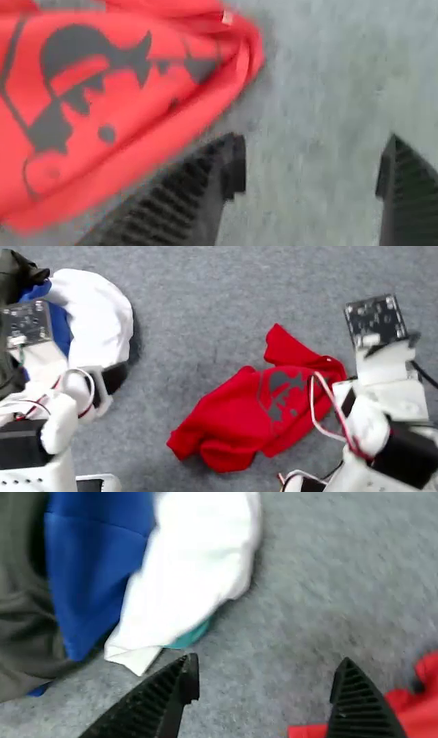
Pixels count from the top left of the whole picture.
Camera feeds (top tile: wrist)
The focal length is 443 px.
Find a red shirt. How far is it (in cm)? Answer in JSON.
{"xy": [91, 95], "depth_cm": 24.5}
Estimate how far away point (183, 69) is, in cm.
26.8
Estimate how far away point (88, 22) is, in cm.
23.9
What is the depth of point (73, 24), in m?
0.234
